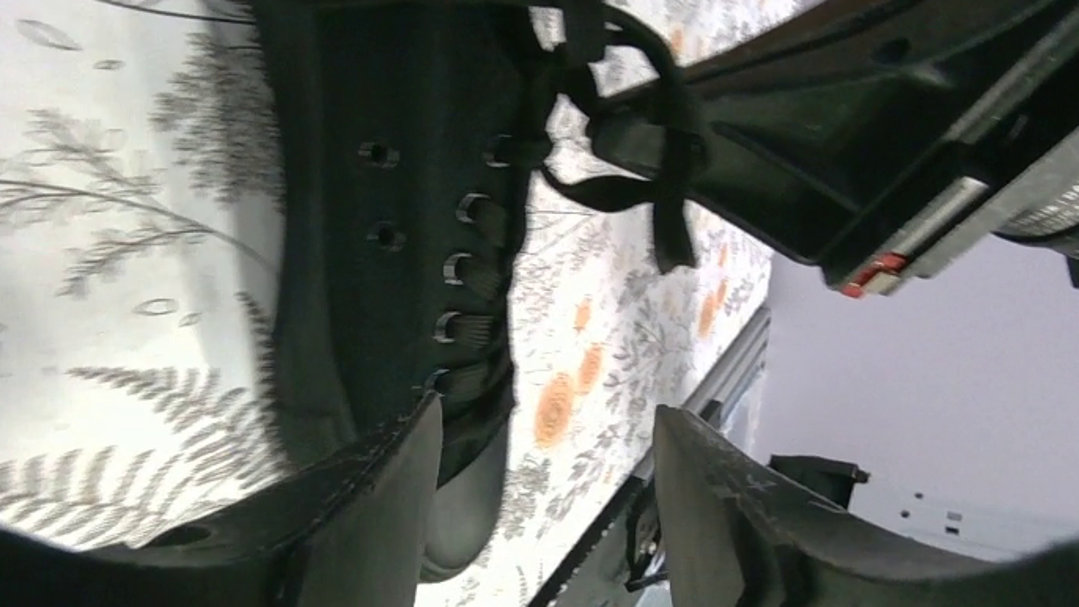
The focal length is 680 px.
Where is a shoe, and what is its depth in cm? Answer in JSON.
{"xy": [417, 77], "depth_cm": 15.1}
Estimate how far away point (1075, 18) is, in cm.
14.2
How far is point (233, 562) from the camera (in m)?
0.063
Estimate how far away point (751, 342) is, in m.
0.756
